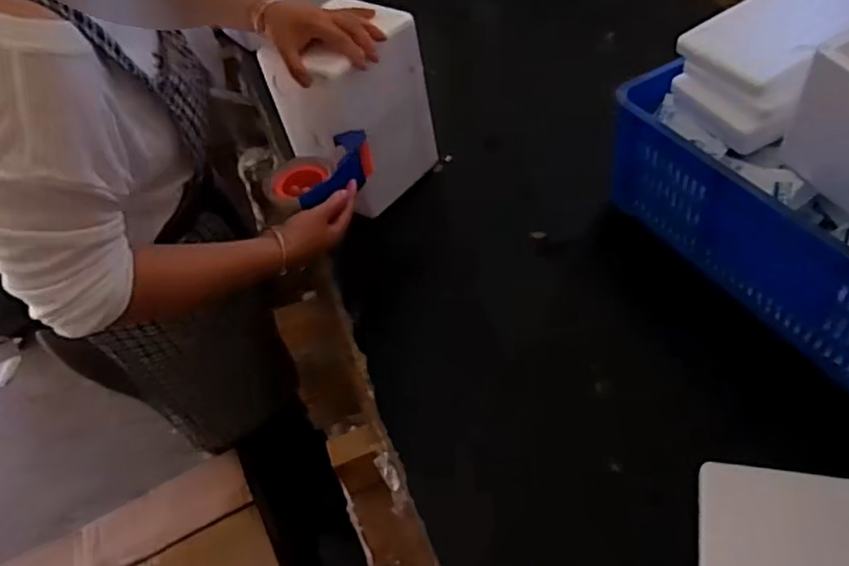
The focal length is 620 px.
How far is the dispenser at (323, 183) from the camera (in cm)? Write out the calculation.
Edge pixels: (270, 192), (370, 152)
Physical size ≈ 14.4 cm
Apparent size = sqrt((370 - 270)^2 + (192 - 152)^2) = 108 px
Distance from the camera = focal length * physical size / apparent size = 620 * 14.4 / 108 = 82.7 cm
